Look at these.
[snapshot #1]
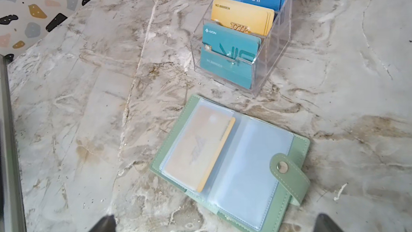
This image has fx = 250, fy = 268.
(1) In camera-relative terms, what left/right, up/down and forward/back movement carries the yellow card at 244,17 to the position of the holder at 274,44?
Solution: right: 3.6 cm / down: 3.3 cm / back: 0.7 cm
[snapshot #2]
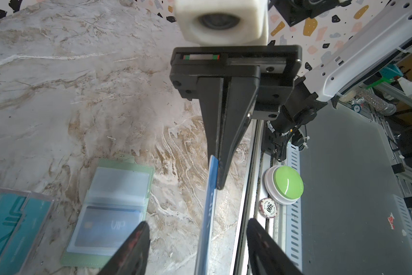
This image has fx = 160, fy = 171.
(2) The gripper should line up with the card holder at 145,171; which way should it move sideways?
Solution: left
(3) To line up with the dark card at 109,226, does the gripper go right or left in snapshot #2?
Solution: left
